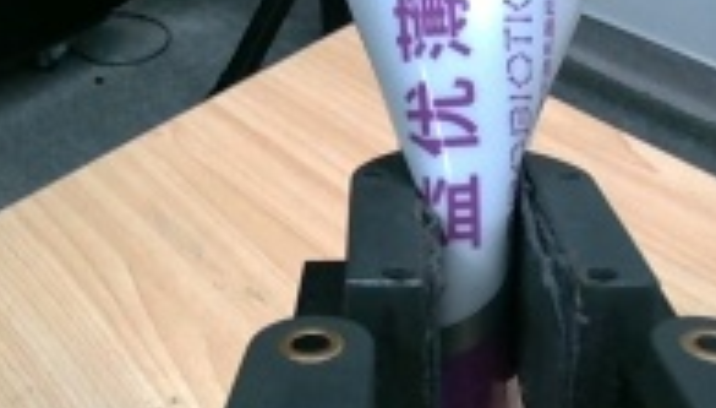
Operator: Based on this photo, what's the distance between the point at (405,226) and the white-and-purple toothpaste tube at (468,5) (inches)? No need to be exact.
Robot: 1
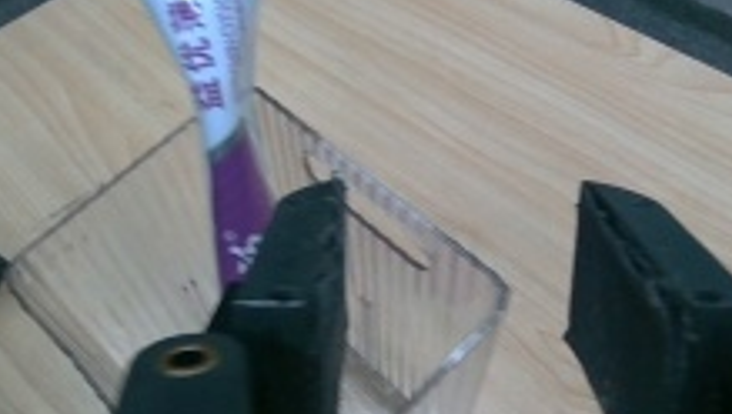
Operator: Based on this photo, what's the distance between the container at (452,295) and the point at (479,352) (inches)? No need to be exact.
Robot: 1
